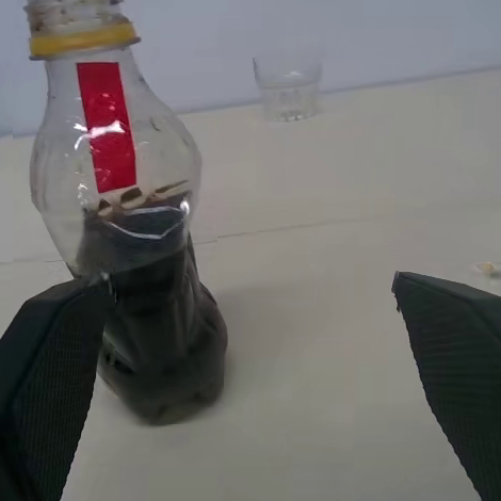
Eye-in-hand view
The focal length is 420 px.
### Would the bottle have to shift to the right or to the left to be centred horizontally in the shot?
Right.

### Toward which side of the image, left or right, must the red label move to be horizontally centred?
Right.

